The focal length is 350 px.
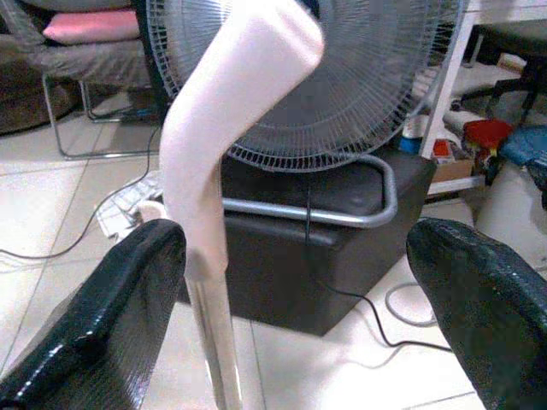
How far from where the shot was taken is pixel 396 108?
0.546m

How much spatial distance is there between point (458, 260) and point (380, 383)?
76.8 cm

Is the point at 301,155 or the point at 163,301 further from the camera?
the point at 301,155

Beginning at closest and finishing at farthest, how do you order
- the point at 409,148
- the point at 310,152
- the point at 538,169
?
the point at 310,152 < the point at 538,169 < the point at 409,148

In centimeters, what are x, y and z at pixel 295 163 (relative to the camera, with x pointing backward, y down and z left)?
(-62.9, -7.1, -4.0)

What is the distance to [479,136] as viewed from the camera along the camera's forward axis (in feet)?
4.005

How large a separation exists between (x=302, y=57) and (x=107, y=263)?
67 mm

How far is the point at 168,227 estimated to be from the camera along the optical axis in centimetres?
9.2

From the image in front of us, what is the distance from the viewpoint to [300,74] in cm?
9.1

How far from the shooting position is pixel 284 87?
93 mm

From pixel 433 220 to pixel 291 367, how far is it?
759 millimetres

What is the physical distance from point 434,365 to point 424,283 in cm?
79.4

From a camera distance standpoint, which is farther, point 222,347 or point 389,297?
point 389,297

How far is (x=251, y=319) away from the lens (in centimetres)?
83.5

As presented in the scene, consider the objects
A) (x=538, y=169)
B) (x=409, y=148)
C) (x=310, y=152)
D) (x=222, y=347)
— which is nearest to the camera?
(x=222, y=347)

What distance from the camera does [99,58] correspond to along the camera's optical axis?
1225mm

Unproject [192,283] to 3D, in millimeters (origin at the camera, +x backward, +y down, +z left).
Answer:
(-144, 34, 33)

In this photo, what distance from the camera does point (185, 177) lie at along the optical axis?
0.363 ft

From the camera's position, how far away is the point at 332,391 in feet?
2.359

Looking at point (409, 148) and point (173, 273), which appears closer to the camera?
point (173, 273)

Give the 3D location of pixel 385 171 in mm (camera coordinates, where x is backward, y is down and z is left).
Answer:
(-730, -66, -237)

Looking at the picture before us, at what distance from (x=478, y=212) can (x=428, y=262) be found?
120.6 cm

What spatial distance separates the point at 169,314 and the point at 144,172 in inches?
53.00
